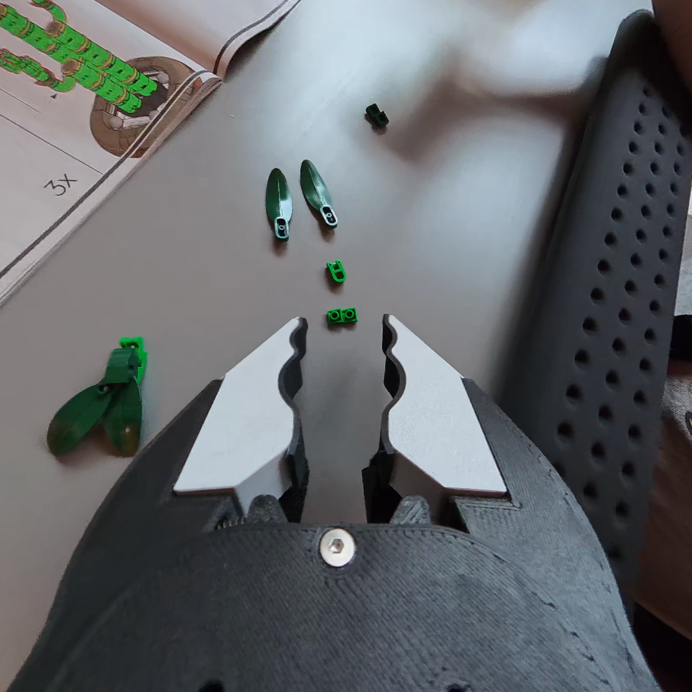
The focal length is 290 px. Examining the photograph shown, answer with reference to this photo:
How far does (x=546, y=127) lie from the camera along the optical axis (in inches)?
9.28

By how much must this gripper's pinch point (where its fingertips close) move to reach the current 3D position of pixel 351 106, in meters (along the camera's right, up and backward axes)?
(0.004, 0.152, -0.050)

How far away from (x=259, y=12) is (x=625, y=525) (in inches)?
15.25

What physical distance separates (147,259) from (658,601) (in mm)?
427

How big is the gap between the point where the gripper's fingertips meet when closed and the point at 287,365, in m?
0.060

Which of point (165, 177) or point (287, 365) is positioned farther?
point (165, 177)

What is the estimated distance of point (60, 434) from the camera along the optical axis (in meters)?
0.124

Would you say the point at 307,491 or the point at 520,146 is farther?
the point at 520,146

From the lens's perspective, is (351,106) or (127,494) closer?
(127,494)

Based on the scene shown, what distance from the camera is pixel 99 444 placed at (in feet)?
0.431

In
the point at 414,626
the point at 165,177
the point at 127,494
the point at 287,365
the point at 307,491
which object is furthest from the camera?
the point at 165,177

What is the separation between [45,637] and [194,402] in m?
0.050

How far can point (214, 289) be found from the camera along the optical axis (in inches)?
6.17

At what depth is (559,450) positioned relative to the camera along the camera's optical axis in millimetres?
149

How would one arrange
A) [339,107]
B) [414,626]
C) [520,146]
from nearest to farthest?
[414,626]
[339,107]
[520,146]

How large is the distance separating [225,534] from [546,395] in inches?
6.50

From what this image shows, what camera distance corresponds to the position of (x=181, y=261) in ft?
0.514

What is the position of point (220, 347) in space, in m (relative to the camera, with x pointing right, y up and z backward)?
(-0.065, -0.001, -0.151)

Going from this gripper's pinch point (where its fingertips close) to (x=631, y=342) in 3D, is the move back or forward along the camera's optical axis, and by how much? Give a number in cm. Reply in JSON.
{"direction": "forward", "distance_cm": 2.2}

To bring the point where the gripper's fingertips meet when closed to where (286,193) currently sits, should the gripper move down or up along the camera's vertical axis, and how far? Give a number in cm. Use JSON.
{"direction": "up", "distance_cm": 7.8}

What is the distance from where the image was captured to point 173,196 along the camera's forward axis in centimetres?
16.4

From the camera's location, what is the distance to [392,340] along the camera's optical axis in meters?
0.116

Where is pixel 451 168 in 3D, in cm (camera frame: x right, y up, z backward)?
(7.5, 12.7, -20.7)

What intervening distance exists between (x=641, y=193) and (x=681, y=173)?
0.061 m

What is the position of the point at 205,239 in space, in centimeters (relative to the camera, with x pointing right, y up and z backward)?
(-7.8, 6.0, -16.2)

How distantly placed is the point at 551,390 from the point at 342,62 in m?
0.261

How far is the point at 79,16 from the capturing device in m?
0.169
